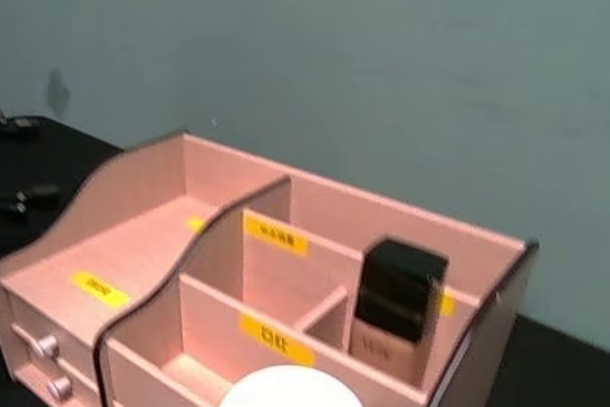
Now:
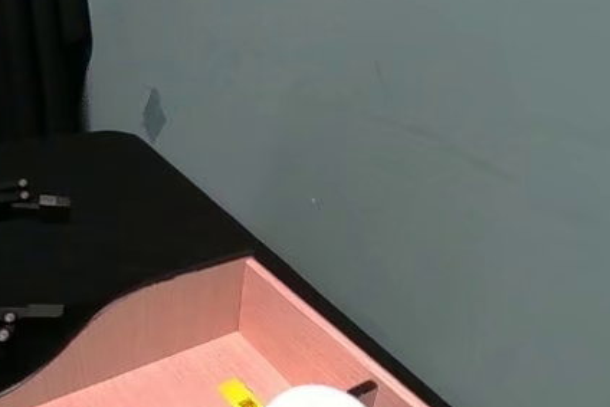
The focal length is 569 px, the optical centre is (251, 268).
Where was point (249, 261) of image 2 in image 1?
[186, 136]
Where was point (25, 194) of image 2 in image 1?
[3, 121]
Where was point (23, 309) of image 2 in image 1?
[29, 191]
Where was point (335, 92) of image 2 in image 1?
[216, 30]
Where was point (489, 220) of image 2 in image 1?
[345, 94]
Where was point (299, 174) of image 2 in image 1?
[199, 105]
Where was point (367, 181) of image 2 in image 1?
[253, 93]
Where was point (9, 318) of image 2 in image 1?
[20, 197]
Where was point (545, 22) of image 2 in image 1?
out of view
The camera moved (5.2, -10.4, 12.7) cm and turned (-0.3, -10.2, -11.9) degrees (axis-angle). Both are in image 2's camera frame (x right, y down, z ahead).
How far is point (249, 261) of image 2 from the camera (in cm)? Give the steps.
Match in image 1: (186, 136)
Lens distortion: small
With the camera's turn undone = (186, 136) rotated by (0.3, 10.2, 11.9) degrees = (316, 133)
Disparity in y = 133 - 261 = -128 px
Pixels from centre = 133 - 268 = -135 px
Depth = (focal length * move down - pixels from centre * move ahead) / disparity = (569 * (-10.4) - (-135) * 12.7) / (-128) = (-5917.6 - (-1714.5)) / (-128) = -4203.1 / (-128) = 32.8 cm
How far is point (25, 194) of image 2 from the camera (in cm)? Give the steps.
Match in image 1: (3, 121)
Lens distortion: small
With the camera's turn undone = (3, 121) rotated by (0.3, 10.2, 11.9) degrees = (148, 90)
Disparity in x = 148 - 25 = 123 px
Pixels from centre = 148 - 251 = -103 px
Depth = (focal length * move right - pixels from centre * move ahead) / disparity = (569 * 5.2 - (-103) * 12.7) / 123 = (2958.8 - (-1308.1)) / 123 = 4266.9 / 123 = 34.7 cm
